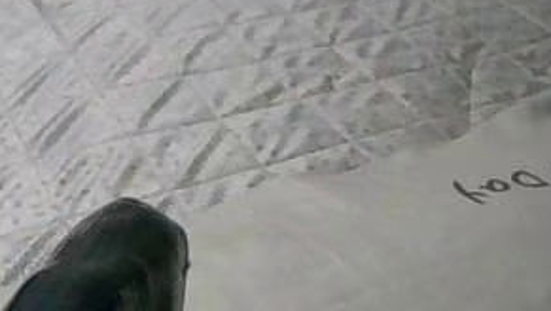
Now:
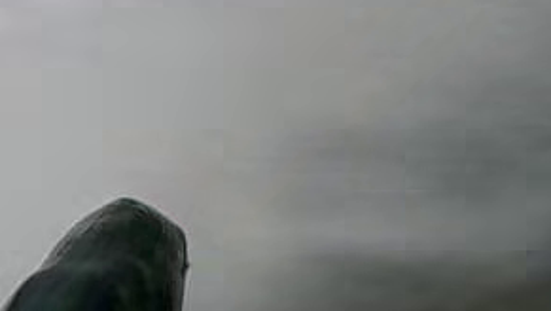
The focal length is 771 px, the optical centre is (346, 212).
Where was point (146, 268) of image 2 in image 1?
on the gripper
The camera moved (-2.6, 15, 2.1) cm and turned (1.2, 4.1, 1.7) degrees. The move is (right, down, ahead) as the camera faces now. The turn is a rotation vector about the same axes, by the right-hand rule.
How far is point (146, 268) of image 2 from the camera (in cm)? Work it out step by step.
Same point in image 1: it moves with the camera, so can't triangulate
Estimated depth ≈ 8.2 cm
